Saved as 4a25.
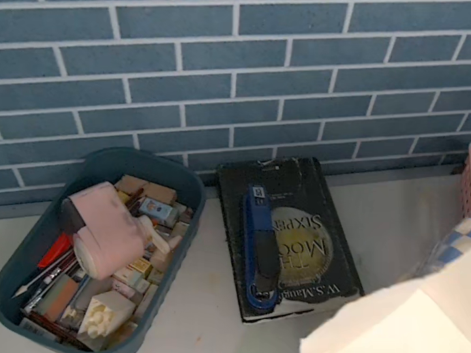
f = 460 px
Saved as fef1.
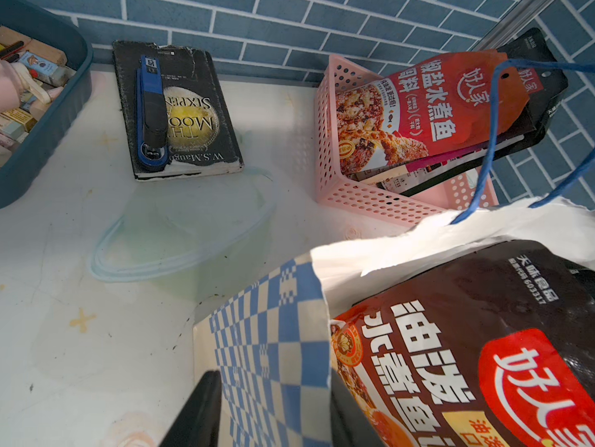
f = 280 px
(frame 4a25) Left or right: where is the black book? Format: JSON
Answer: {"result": "right"}
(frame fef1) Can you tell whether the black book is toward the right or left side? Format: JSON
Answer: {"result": "left"}
